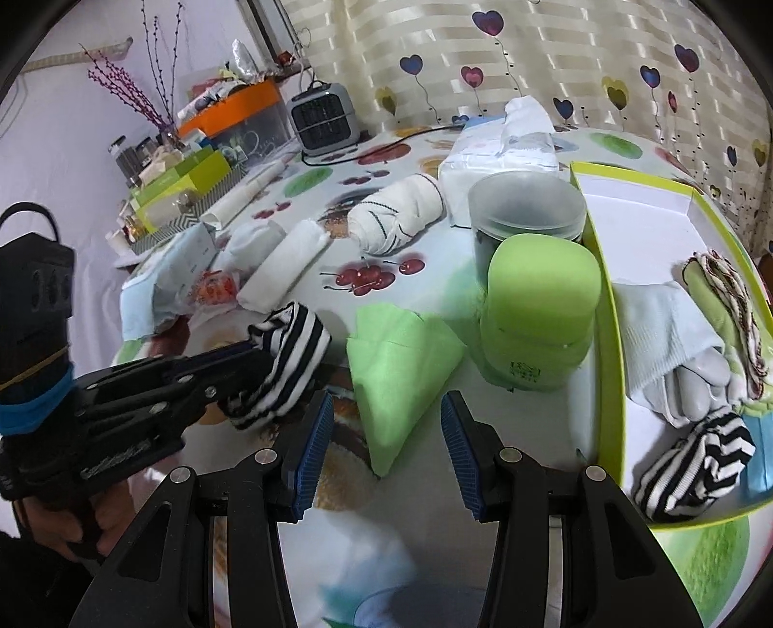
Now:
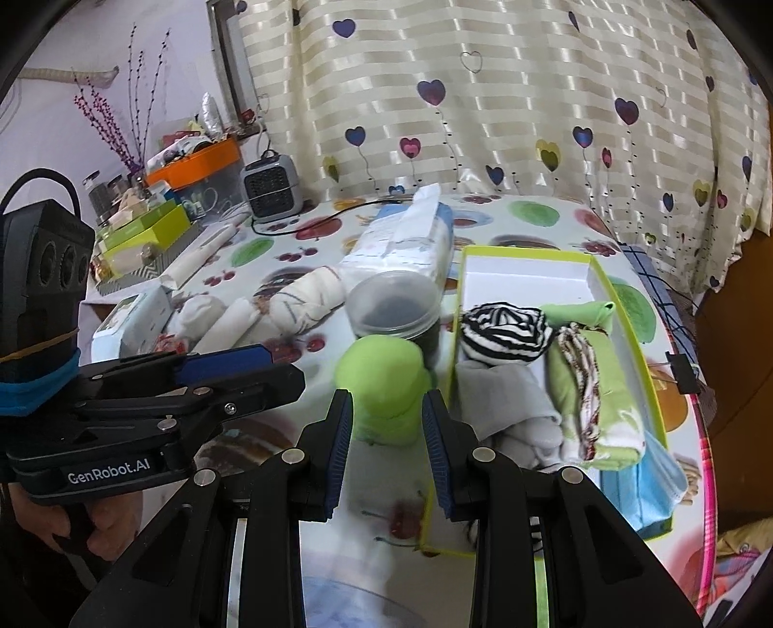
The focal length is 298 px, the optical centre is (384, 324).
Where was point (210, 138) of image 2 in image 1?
[246, 81]
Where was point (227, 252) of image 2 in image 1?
[277, 186]
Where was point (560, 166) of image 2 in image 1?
[628, 104]
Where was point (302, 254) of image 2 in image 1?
[371, 176]
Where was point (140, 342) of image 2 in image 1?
[179, 285]
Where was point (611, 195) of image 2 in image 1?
[678, 140]
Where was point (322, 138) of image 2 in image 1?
[373, 69]
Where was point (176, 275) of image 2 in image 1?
[219, 214]
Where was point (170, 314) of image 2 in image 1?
[215, 254]
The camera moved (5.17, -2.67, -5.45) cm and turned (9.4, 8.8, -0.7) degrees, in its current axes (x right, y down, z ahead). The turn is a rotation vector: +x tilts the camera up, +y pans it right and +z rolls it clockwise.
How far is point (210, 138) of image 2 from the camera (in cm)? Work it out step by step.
Match in image 1: (246, 81)
Lens distortion: too large to triangulate
Estimated depth ≈ 61.9 cm
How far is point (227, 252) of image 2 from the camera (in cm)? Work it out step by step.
Match in image 1: (277, 186)
Lens distortion: too large to triangulate
Estimated depth ≈ 49.8 cm
